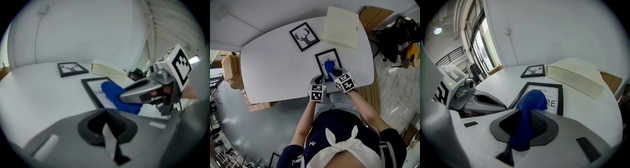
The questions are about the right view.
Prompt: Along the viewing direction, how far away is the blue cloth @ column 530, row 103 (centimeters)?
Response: around 10.7 centimeters

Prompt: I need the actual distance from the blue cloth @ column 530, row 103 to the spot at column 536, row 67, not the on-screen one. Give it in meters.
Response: around 0.344 meters

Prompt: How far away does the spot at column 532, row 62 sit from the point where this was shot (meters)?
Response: around 0.588 meters

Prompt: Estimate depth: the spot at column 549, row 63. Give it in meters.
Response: around 0.490 meters

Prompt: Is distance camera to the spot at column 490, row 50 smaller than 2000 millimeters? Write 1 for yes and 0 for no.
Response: 1

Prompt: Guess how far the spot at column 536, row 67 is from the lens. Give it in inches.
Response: around 15.4 inches

